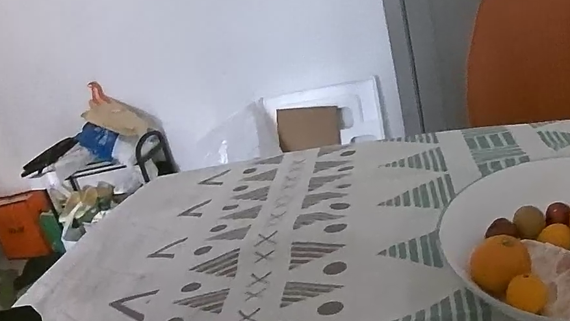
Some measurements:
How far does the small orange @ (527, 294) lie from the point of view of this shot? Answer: approx. 27cm
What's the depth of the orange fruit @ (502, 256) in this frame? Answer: approx. 29cm
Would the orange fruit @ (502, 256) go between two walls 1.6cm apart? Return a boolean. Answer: false
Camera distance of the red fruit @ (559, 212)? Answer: approx. 34cm
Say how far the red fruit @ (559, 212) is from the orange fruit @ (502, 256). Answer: approx. 9cm
